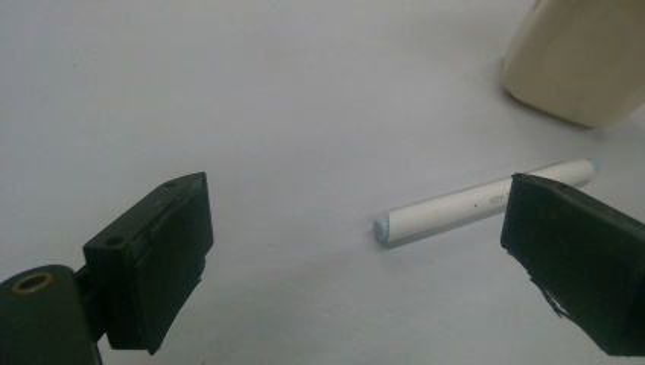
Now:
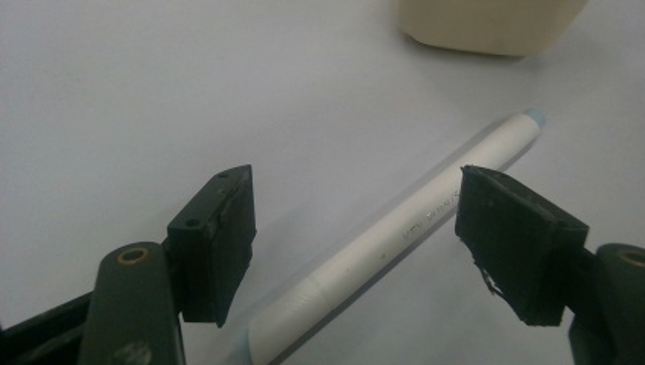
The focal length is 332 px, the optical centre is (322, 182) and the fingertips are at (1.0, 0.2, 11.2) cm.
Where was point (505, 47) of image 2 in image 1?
[579, 116]
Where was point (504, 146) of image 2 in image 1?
[561, 176]
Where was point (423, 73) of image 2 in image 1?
[513, 119]
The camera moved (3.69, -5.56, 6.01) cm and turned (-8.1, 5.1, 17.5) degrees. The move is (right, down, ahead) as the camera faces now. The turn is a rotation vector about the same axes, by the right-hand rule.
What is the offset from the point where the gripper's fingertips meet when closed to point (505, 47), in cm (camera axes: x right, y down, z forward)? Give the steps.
In image 1: (579, 116)
Lens distortion: small
Corrected for the turn = (579, 116) rotated by (8.1, -5.1, -17.5) degrees = (509, 1)
Parallax in y = 1 - 47 = -46 px
Pixels from centre = 1 - 182 = -181 px
Depth = (focal length * move down - pixels from centre * move ahead) / parallax = (332 * (-5.56) - (-181) * 6.01) / (-46) = (-1845.92 - (-1087.81)) / (-46) = -758.11 / (-46) = 16.5 cm
Right of the camera = (x - centre x) * depth / focal length = (505 - 322) * 16.5 / 332 = 9.1 cm
Down from the camera = (y - centre y) * depth / focal length = (47 - 182) * 16.5 / 332 = -6.7 cm
From the fingertips = (right, down, depth) - fingertips = (9.1, -6.7, 16.5) - (1.0, 0.2, 11.2) = (8.1, -6.9, 5.3) cm
Would closing now pinch that exact spot? no
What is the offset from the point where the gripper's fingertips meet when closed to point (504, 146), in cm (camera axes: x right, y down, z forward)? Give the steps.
In image 1: (561, 176)
Lens distortion: small
Corrected for the turn = (561, 176) rotated by (8.1, -5.1, -17.5) degrees = (506, 65)
Parallax in y = 65 - 146 = -81 px
Pixels from centre = 65 - 182 = -117 px
Depth = (focal length * move down - pixels from centre * move ahead) / parallax = (332 * (-5.56) - (-117) * 6.01) / (-81) = (-1845.92 - (-703.17)) / (-81) = -1142.75 / (-81) = 14.1 cm
Right of the camera = (x - centre x) * depth / focal length = (504 - 322) * 14.1 / 332 = 7.7 cm
Down from the camera = (y - centre y) * depth / focal length = (146 - 182) * 14.1 / 332 = -1.5 cm
From the fingertips = (right, down, depth) - fingertips = (7.7, -1.5, 14.1) - (1.0, 0.2, 11.2) = (6.7, -1.7, 2.9) cm
Would closing now pinch that exact spot? no
